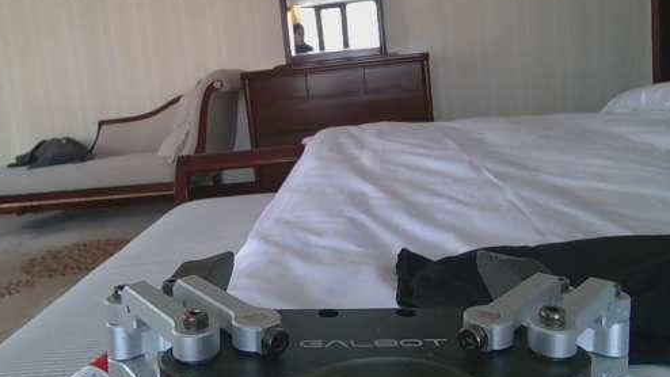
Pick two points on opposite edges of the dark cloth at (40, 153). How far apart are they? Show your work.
True size ≈ 46.2 cm
Edge pixels: (17, 157), (85, 147)
Size in pixels = sqrt((85 - 17)^2 + (157 - 147)^2) = 69 px
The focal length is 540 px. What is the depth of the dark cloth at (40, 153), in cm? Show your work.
Distance from the camera = focal length * true size / size in pixels = 540 * 46.2 / 69 = 361.6 cm
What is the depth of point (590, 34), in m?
3.65
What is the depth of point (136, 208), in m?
3.67
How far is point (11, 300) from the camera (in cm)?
227.2
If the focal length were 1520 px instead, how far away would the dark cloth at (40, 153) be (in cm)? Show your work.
Distance from the camera = focal length * true size / size in pixels = 1520 * 46.2 / 69 = 1017.7 cm
